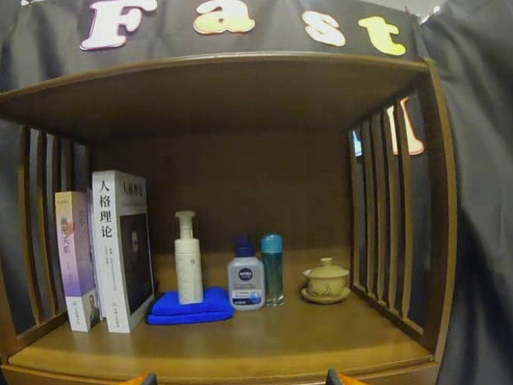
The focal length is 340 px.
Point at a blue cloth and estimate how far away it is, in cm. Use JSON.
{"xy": [172, 312], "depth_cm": 51.6}
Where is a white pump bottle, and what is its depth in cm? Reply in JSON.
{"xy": [185, 245], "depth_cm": 58.8}
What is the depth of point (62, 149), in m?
0.55
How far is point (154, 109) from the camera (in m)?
0.46
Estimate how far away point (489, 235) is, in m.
0.84
